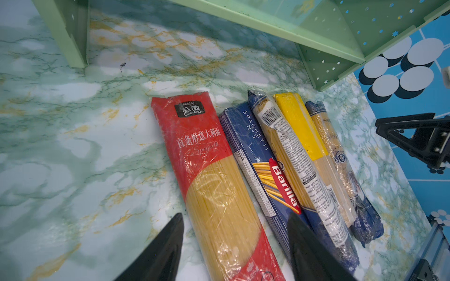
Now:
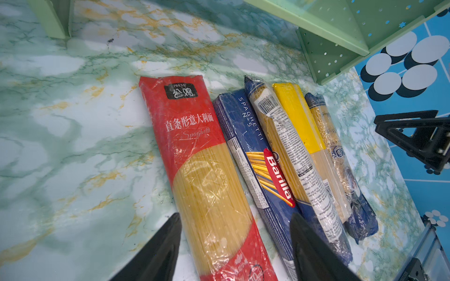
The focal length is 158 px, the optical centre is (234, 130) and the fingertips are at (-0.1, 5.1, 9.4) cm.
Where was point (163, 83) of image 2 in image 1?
[173, 103]
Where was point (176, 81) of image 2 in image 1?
[185, 100]
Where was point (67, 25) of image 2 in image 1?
[85, 54]
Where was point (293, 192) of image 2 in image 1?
[299, 200]
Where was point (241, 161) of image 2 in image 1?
[248, 172]
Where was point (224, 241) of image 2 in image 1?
[235, 250]
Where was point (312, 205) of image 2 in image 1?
[318, 211]
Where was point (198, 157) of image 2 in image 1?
[208, 170]
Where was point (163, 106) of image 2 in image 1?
[174, 124]
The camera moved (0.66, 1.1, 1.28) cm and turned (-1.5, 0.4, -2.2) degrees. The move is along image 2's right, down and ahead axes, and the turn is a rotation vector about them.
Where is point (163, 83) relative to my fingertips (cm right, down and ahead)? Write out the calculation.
In image 1: (173, 103)
Lens distortion: small, but non-square pixels can throw off triangulation
Depth: about 18.9 cm
Right of the camera: about -8.6 cm
Down from the camera: about -5.2 cm
From the fingertips = (right, down, depth) - fingertips = (-8.6, -5.2, 18.9) - (-0.1, 5.1, 9.4) = (-8.5, -10.3, 9.5) cm
Would the fingertips close on that exact spot? no
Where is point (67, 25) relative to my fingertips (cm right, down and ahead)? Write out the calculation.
In image 1: (85, 54)
Lens distortion: small, but non-square pixels can throw off triangulation
Depth: about 17.6 cm
Right of the camera: about -18.8 cm
Down from the camera: about -10.9 cm
From the fingertips = (right, down, depth) - fingertips = (-18.8, -10.9, 17.6) - (-0.1, 5.1, 9.4) = (-18.7, -16.0, 8.2) cm
Would the fingertips close on that exact spot? no
